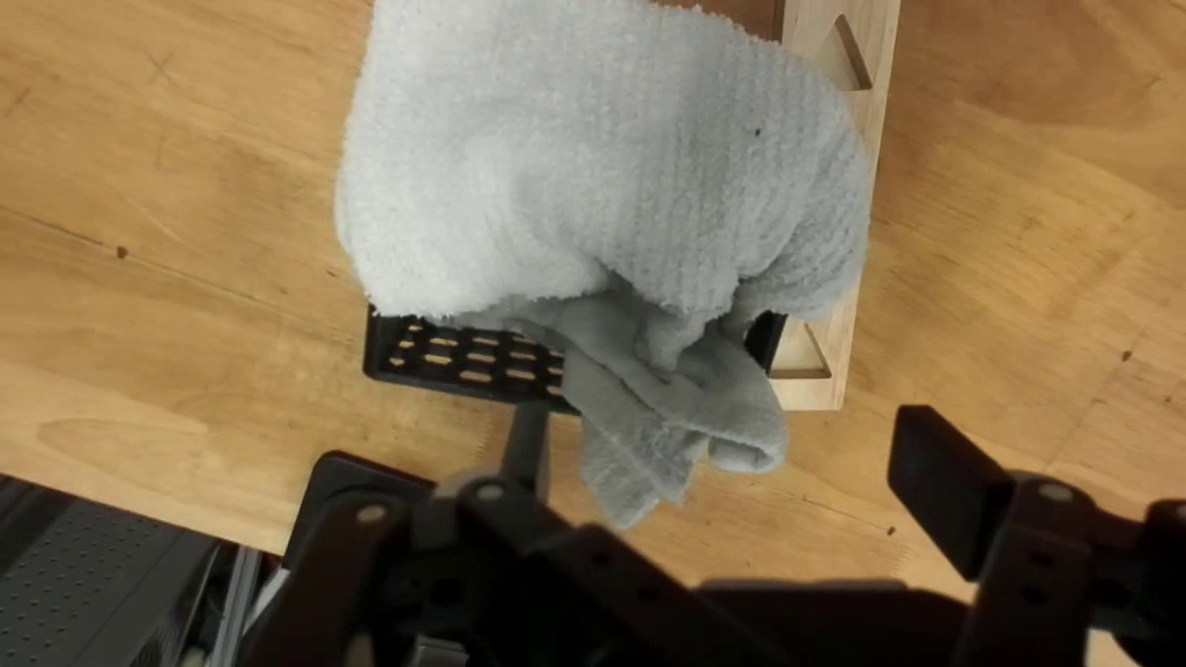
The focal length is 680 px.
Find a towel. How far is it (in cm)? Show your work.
Location: (603, 193)
Endpoints: (335, 193), (826, 308)
Apparent size = √((826 - 335)² + (308 - 193)²) = 504 px
Actual size ≈ 14.8 cm
Depth = focal length · actual size / apparent size = 680 · 14.8 / 504 = 20.0 cm
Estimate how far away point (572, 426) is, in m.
0.380
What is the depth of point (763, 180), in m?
0.182
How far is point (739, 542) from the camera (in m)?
0.413
